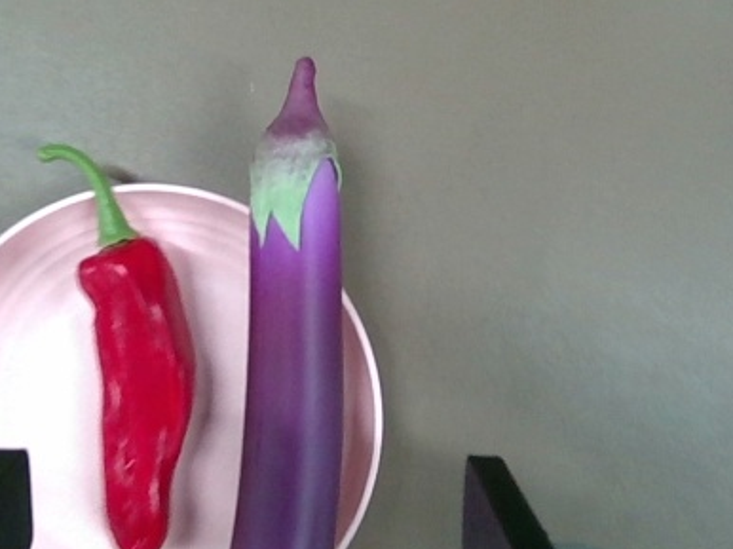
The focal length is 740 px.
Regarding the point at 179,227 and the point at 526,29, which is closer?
the point at 179,227

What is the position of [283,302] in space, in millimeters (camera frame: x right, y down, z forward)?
(-31, 10, 273)

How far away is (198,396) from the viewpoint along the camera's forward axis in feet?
1.081

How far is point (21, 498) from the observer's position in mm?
144

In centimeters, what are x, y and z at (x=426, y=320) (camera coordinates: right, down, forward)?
(2.7, 2.0, 34.3)

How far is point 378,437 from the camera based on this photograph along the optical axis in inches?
12.40

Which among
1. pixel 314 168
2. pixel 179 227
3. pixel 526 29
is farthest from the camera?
pixel 526 29

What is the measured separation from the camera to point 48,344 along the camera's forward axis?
321 millimetres

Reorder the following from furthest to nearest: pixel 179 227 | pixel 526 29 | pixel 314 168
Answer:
1. pixel 526 29
2. pixel 179 227
3. pixel 314 168

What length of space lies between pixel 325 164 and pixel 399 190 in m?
0.076

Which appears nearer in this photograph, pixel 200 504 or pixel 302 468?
pixel 302 468

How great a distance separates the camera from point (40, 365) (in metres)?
0.321

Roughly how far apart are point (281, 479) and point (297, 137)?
0.127m

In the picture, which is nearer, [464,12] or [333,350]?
[333,350]

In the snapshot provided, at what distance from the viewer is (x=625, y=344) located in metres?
0.353

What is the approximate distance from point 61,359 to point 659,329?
27.3cm

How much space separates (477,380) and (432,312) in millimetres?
37

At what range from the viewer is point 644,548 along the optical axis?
1.174 ft

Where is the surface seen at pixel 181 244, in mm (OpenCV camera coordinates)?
(-83, -14, 325)

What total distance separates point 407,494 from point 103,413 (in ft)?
0.465

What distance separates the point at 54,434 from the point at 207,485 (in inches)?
2.86

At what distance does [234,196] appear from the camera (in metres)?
0.332

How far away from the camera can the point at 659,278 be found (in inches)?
13.90
